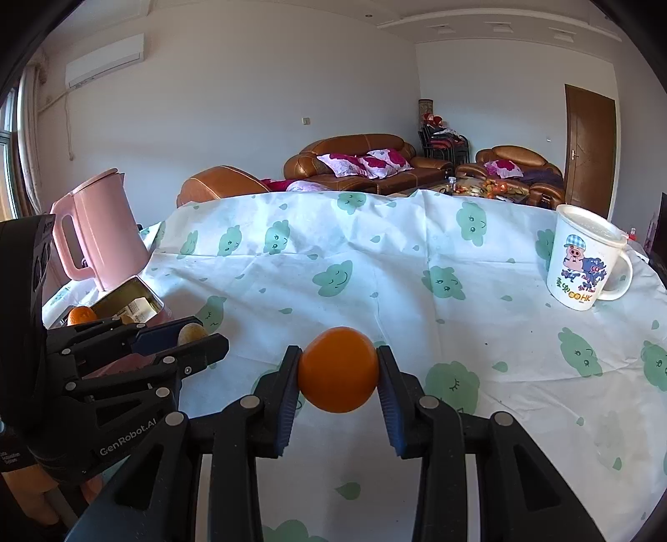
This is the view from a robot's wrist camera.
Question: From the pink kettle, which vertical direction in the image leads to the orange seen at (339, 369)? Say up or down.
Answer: Down

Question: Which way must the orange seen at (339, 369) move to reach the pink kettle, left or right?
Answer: Left

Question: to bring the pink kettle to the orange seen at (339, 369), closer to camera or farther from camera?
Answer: Closer

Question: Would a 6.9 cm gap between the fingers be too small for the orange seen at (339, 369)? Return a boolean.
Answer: False

